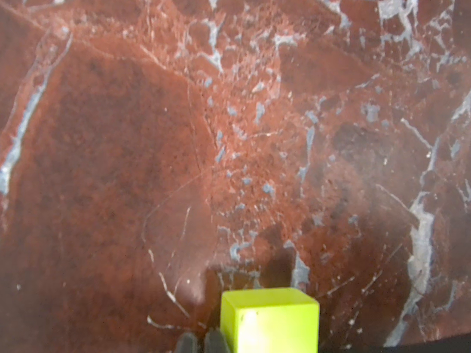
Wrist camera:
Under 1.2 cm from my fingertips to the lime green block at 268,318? no
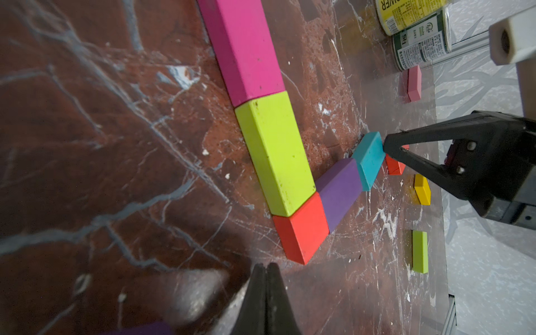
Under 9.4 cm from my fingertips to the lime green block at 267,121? yes
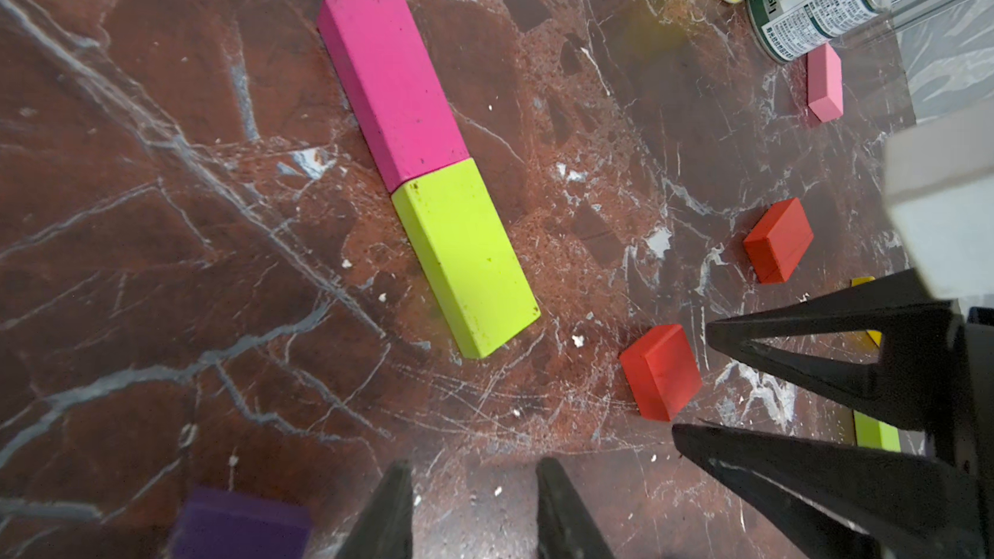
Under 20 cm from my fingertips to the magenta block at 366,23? yes
